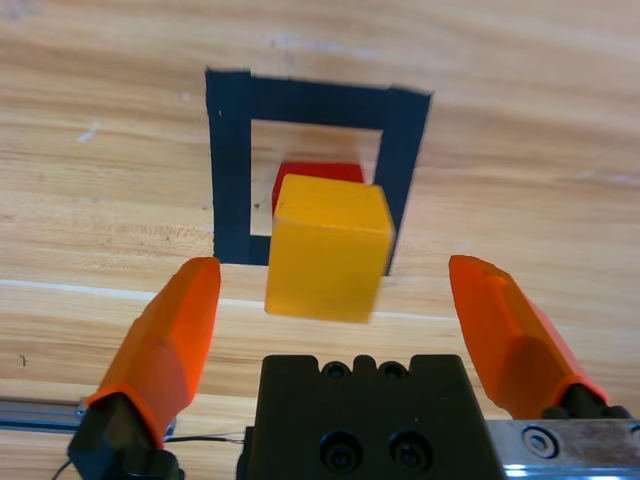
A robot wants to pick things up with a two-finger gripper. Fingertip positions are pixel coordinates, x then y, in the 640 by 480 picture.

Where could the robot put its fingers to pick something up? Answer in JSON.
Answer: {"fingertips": [[247, 222], [399, 242]]}

